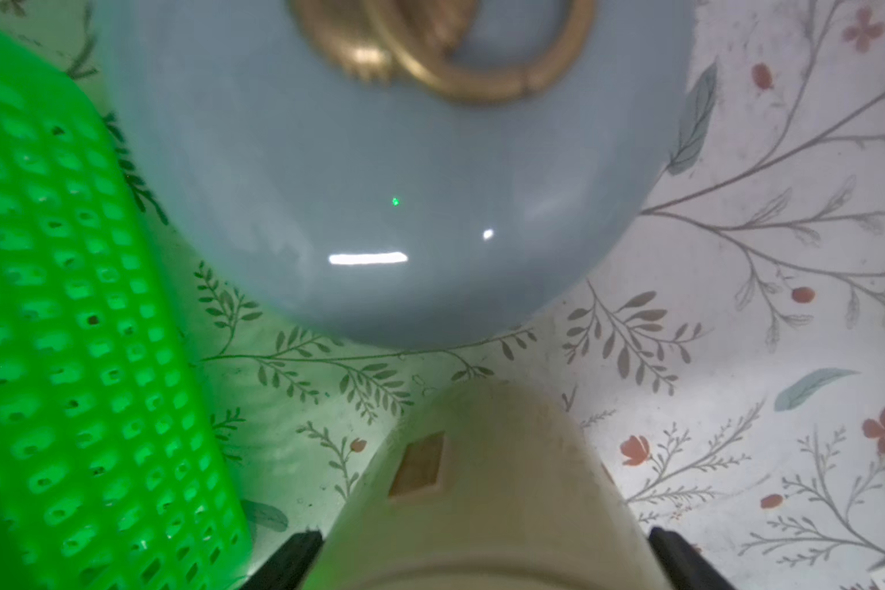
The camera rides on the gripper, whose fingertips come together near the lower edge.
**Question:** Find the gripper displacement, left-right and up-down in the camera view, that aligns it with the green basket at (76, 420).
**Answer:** 9.9 centimetres to the left; 3.0 centimetres up

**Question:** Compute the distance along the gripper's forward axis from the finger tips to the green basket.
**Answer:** 1.2 centimetres

